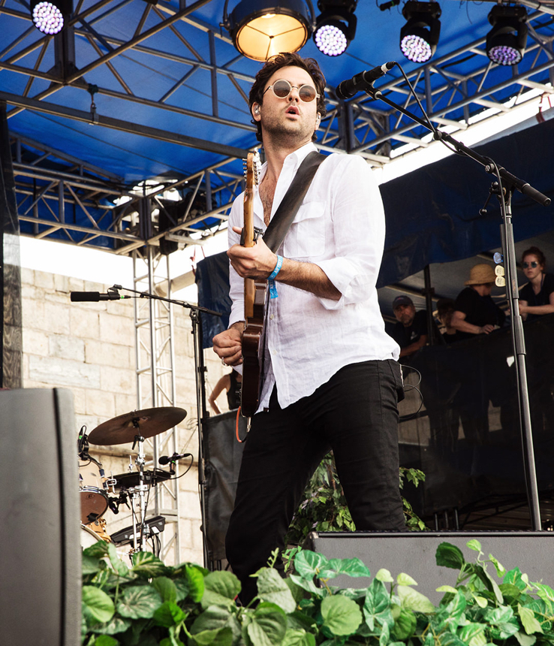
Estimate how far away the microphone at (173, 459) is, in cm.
725.0
